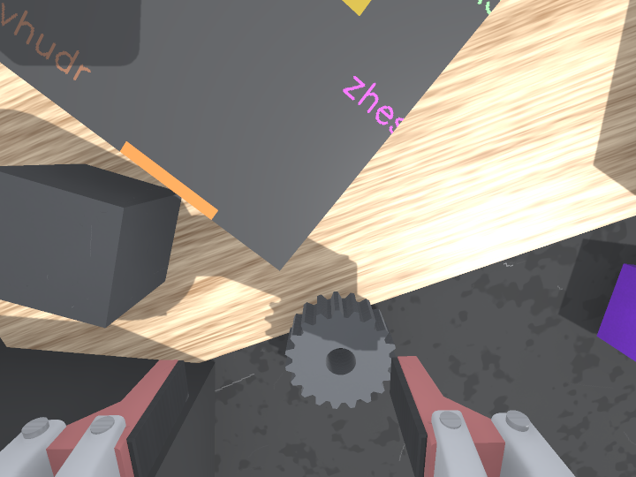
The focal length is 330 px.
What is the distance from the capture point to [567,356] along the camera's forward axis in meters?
0.14

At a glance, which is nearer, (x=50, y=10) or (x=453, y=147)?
(x=50, y=10)

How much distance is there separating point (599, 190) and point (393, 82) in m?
0.09

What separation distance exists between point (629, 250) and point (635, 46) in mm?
72

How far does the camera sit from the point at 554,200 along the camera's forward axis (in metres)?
0.12

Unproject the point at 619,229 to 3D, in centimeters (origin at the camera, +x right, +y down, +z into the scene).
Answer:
(11.5, -0.4, 12.4)

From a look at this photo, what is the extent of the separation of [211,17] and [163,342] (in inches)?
4.73

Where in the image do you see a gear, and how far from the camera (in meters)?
(340, 364), 0.127 meters

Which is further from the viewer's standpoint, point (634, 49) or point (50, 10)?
point (634, 49)

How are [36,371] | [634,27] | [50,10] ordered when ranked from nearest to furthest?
1. [50,10]
2. [634,27]
3. [36,371]

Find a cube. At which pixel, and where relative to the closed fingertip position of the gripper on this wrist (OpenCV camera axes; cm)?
(82,239), offset (-5.5, -4.3, -1.4)

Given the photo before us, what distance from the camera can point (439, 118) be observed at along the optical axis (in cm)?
11.4

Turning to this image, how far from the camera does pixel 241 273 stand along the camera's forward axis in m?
0.13

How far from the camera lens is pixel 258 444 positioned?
0.499ft

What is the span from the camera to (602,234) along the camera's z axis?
12.5 centimetres

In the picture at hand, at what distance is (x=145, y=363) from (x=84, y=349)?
0.03 meters

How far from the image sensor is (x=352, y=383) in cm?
12.1

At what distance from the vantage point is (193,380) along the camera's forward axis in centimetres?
12.9

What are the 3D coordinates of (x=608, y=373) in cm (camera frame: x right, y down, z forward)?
(12.4, 5.8, 14.0)
